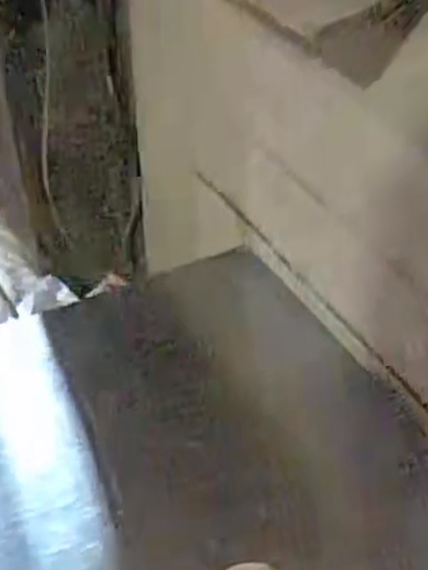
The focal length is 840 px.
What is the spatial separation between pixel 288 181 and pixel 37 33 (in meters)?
0.40

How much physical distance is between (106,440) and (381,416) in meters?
0.30

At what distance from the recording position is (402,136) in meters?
1.02

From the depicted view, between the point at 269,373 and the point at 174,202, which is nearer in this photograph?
the point at 269,373

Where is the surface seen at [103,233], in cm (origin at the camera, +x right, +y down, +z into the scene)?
(-19.0, -8.8, 148.0)

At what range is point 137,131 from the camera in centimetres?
124.9

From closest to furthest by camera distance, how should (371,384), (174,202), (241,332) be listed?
(371,384)
(241,332)
(174,202)

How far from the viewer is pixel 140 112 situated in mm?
1216

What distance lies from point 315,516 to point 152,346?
0.27 metres

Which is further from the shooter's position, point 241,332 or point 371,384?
point 241,332

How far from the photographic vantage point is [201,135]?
3.948ft

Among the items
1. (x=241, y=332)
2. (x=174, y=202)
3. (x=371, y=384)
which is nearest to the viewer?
(x=371, y=384)

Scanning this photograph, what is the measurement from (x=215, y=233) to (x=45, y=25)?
1.369 ft

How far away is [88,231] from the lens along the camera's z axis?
1487mm

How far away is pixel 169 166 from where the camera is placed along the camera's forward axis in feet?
4.24

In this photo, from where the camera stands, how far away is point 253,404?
3.049ft

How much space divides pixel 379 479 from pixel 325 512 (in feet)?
0.21

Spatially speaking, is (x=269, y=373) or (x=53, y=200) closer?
(x=269, y=373)

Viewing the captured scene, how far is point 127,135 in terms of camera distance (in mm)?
1284

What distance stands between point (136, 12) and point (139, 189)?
0.40 meters

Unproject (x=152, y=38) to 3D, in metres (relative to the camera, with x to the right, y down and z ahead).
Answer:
(-0.073, -0.293, 1.039)

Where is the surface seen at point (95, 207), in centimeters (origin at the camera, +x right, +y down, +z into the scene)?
(-19.8, -12.9, 143.5)

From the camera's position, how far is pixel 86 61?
117.0 centimetres
